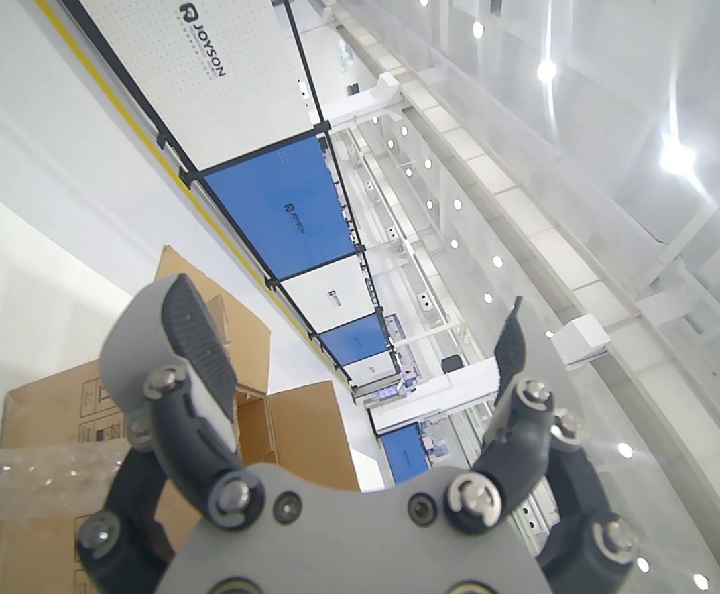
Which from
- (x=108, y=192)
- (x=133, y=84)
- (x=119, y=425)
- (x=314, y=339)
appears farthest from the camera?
(x=314, y=339)

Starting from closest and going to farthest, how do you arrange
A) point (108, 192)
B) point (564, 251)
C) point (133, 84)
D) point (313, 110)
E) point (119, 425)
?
1. point (119, 425)
2. point (108, 192)
3. point (133, 84)
4. point (313, 110)
5. point (564, 251)

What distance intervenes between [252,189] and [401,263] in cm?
550.5

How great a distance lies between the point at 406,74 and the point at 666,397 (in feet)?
28.34

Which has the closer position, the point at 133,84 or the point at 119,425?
the point at 119,425

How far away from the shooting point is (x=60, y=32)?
142.0cm

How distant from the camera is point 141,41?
165.3 cm

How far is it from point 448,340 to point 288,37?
6.68m

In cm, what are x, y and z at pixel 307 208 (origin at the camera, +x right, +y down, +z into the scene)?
(-48.3, -82.6, 292.9)

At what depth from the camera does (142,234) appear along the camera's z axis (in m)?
1.67

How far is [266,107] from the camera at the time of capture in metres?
2.13

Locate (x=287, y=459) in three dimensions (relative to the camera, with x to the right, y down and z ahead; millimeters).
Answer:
(-122, 277, 548)

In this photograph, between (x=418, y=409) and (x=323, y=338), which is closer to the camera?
(x=323, y=338)

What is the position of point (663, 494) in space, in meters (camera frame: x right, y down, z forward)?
(5.302, 3.482, 5.289)

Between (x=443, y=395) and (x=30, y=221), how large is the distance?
20.446 feet

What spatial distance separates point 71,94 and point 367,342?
4.59 m

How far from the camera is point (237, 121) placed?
2.14m

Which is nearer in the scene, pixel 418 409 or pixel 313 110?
pixel 313 110

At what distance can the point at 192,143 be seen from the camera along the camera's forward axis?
218.6 centimetres

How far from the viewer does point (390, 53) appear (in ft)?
25.48

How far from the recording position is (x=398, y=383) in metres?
6.48

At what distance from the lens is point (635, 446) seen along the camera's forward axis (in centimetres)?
566.7

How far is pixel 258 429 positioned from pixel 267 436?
24mm
